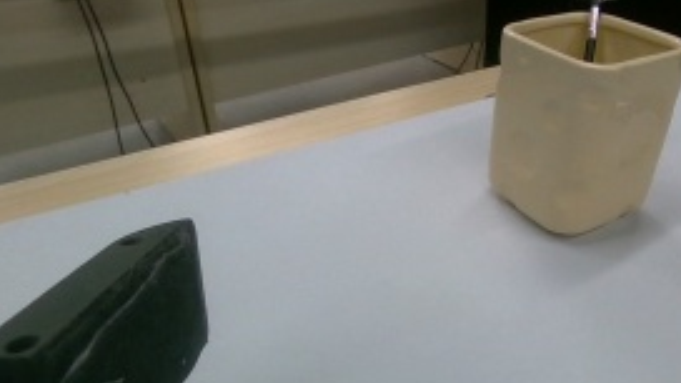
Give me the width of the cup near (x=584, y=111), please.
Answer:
97 mm.
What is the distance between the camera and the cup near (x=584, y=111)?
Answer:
273 mm.
